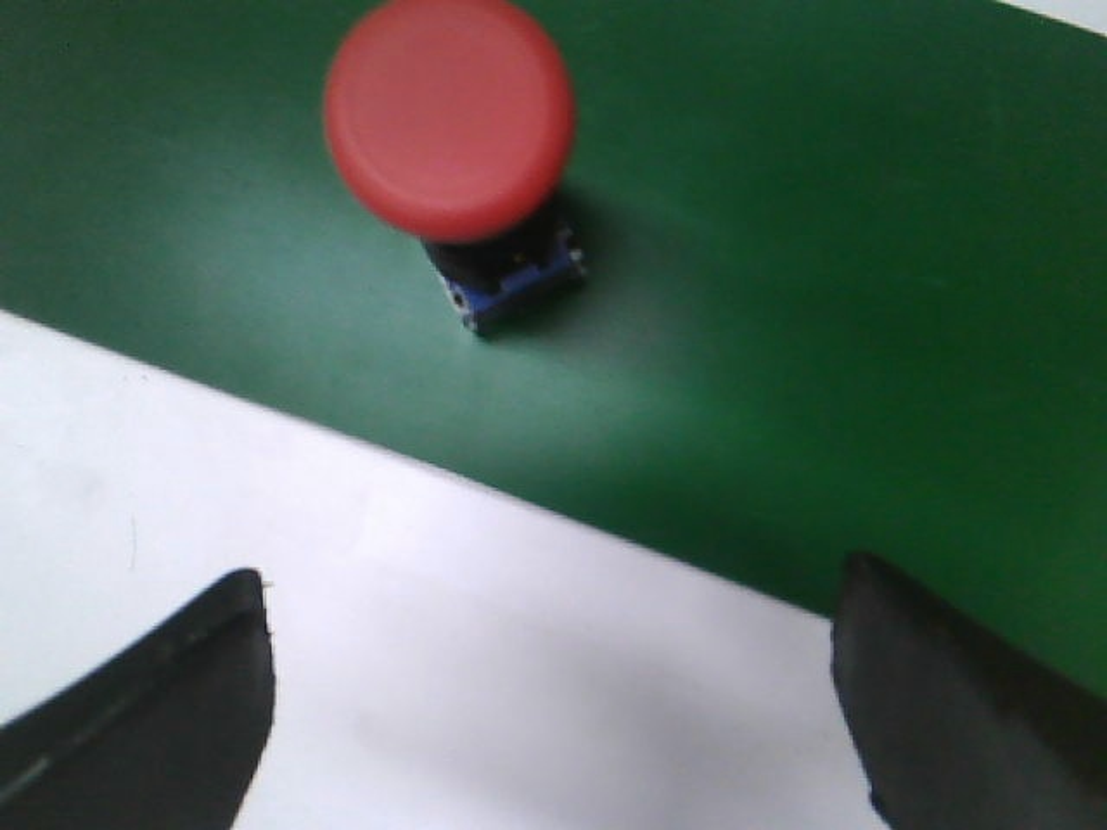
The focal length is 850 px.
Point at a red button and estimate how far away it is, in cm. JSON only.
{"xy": [447, 90], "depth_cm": 12.9}
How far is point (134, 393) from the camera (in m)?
0.272
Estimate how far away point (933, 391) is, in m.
0.199
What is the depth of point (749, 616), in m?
0.262
